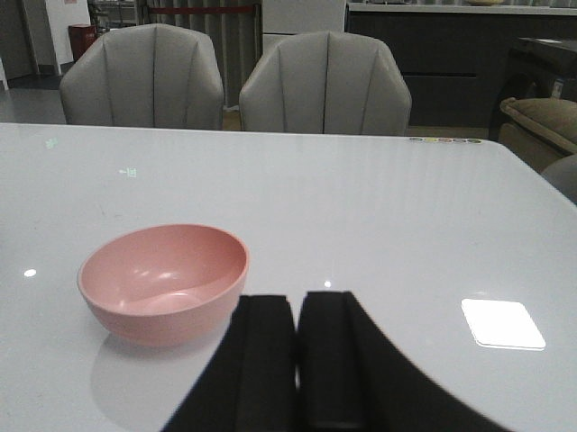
(1) how far is it point (x=176, y=361) to point (x=279, y=364)
Use centimeters. Reply in plain English.
Solution: The distance of point (x=176, y=361) from point (x=279, y=364) is about 28.6 cm.
(2) What distance separates point (x=494, y=157) from the camera in centimeters? Reply in plain English.
Solution: From the lens, point (x=494, y=157) is about 77.1 cm away.
(3) How far is point (x=507, y=247) from where the picture was taken in centimeters? Reply in plain English.
Solution: Seen from the camera, point (x=507, y=247) lies at a depth of 50.2 cm.
(4) Identify the one closer to the camera: point (x=279, y=364) or point (x=176, y=361). Reply in plain English.
Solution: For point (x=279, y=364) versus point (x=176, y=361), closer to the camera is point (x=279, y=364).
(5) How far away from the viewer does point (x=411, y=403) sit in centimeters? Reply in plain English.
Solution: The camera is separated from point (x=411, y=403) by 6.9 cm.
(6) Which is nearer to the camera, would you say: point (x=113, y=338) or point (x=360, y=67)? Reply in plain English.
Solution: When point (x=113, y=338) and point (x=360, y=67) are compared by distance to the camera, the closer is point (x=113, y=338).
